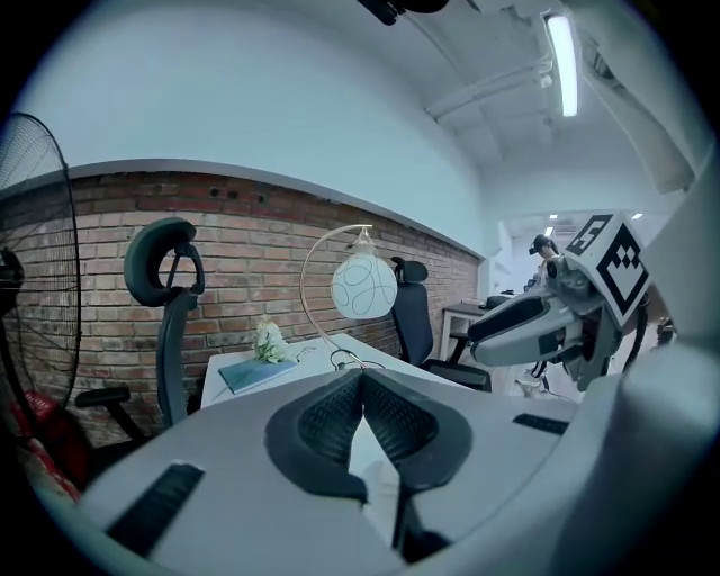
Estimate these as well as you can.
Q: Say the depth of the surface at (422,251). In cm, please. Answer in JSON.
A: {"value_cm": 137.2}
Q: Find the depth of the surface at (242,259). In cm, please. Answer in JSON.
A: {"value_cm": 58.9}
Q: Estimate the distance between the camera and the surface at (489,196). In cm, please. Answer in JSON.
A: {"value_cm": 228.6}
